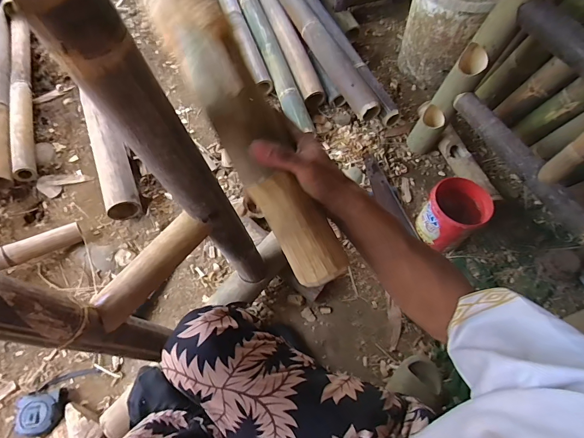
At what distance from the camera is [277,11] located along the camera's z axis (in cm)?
124.7

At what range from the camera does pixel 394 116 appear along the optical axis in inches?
39.98

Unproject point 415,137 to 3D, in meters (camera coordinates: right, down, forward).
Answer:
(0.374, -0.246, 1.038)

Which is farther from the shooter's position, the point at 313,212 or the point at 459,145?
the point at 459,145

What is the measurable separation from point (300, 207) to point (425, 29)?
971mm

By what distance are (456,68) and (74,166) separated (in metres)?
1.084

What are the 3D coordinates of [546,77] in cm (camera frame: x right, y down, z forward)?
(60.3, -33.5, 81.3)

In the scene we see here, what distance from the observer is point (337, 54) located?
1.066 m

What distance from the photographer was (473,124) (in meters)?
0.864

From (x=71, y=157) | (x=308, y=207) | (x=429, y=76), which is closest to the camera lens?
(x=308, y=207)

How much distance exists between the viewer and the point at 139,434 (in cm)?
55.3

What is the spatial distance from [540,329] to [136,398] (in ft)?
2.177

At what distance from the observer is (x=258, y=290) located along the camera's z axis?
76.9 centimetres

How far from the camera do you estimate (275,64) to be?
114.2 centimetres

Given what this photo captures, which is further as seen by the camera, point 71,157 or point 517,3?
point 71,157

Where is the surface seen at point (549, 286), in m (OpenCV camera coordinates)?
(0.675, 0.177, 0.896)

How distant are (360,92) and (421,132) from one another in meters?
0.215

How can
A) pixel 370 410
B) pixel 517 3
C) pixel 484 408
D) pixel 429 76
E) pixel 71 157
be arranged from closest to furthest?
pixel 484 408, pixel 370 410, pixel 517 3, pixel 71 157, pixel 429 76

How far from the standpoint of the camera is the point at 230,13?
4.242 ft

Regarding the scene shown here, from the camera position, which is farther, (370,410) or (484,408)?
(370,410)

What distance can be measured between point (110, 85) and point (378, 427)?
508 mm

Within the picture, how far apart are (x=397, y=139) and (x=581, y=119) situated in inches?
17.98

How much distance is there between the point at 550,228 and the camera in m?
0.951
